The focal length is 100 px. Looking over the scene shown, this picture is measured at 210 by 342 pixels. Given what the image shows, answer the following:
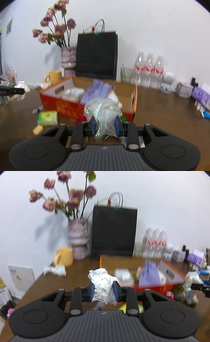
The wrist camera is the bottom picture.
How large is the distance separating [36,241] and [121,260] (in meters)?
0.672

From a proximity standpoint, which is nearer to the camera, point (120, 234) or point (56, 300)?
point (56, 300)

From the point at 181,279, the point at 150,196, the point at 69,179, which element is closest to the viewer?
the point at 181,279

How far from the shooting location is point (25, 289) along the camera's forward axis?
0.805 metres

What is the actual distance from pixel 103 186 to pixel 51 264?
595mm

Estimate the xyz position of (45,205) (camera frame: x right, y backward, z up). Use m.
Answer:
(-0.273, -0.341, 0.244)

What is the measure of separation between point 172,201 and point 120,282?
781 mm

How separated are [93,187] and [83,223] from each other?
0.209 m

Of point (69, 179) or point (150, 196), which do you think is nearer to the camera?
point (69, 179)

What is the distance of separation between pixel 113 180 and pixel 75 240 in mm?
486

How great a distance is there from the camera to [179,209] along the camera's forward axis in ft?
1.902

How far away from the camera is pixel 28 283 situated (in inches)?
30.59

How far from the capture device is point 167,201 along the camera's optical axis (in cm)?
56.0

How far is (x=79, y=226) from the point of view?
0.511 metres

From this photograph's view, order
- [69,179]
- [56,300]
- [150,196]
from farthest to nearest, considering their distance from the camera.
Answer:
1. [150,196]
2. [69,179]
3. [56,300]

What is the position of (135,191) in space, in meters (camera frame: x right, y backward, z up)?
(0.218, -0.543, 0.473)

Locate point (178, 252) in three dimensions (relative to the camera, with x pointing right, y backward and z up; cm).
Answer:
(62.2, -65.0, 5.5)

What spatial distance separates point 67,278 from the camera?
0.387m

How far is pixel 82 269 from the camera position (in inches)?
18.65

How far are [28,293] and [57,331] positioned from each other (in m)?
0.352

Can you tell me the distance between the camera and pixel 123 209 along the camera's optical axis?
0.502 meters

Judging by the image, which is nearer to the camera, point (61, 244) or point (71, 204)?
point (71, 204)

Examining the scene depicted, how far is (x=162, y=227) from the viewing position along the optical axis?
2.110 ft
